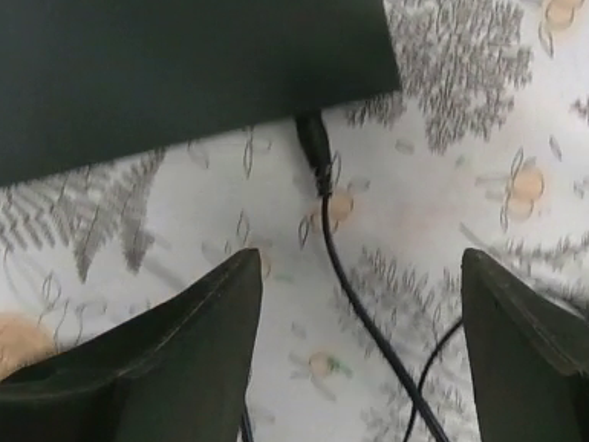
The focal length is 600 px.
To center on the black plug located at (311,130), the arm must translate left.
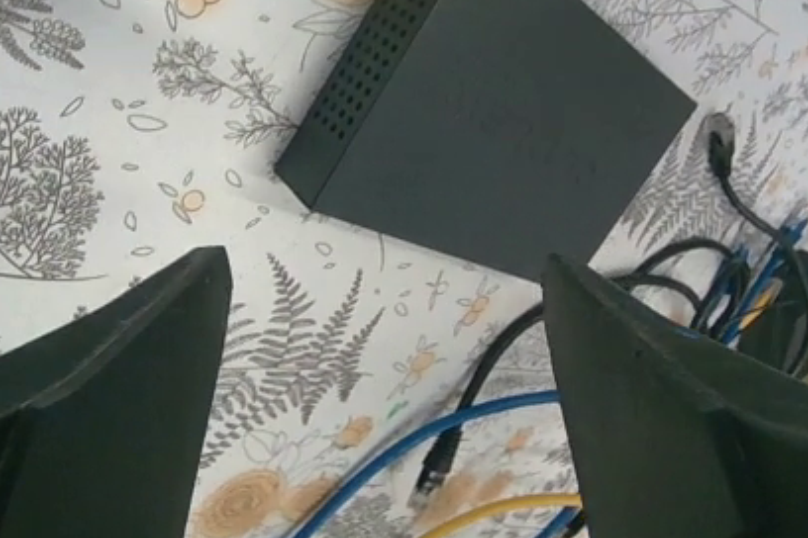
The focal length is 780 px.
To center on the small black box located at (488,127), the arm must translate right.
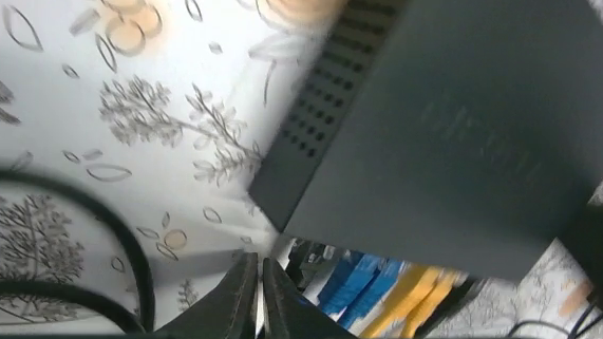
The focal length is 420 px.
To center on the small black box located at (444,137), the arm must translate right.
